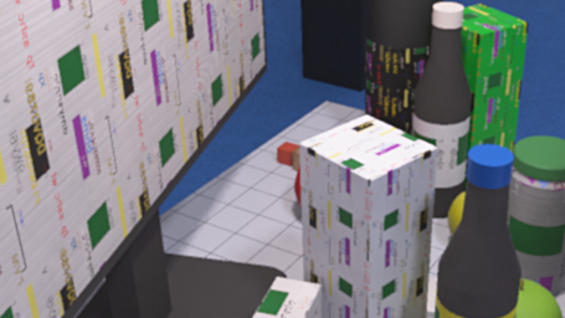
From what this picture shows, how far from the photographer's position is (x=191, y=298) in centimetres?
75.8

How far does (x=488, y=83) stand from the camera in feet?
2.757

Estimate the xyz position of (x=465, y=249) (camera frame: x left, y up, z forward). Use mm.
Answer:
(-125, -62, 542)

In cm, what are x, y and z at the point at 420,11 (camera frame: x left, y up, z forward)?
(-15.1, 16.2, 87.4)

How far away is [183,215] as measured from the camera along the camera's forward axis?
90.0cm

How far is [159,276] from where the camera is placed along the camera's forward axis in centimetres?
71.1

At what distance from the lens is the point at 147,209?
2.124 feet

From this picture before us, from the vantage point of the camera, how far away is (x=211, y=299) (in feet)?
2.477

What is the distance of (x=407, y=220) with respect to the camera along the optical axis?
0.598m

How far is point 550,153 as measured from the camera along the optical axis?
696 mm

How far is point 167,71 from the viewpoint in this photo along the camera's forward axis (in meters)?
0.655
